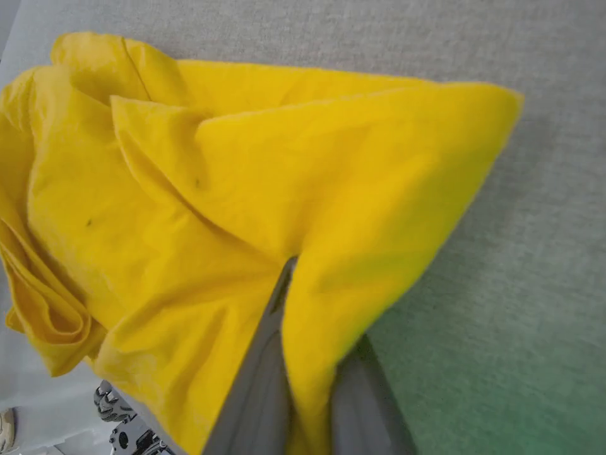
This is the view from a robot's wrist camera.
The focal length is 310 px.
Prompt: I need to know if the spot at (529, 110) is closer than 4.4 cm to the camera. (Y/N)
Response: N

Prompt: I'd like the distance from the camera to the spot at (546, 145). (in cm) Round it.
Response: The depth is 8 cm.

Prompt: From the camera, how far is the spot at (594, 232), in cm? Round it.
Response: That's 7 cm.

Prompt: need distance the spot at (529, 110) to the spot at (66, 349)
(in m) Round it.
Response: It comes to 0.20 m.

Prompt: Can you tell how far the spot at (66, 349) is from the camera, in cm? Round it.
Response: About 14 cm from the camera.

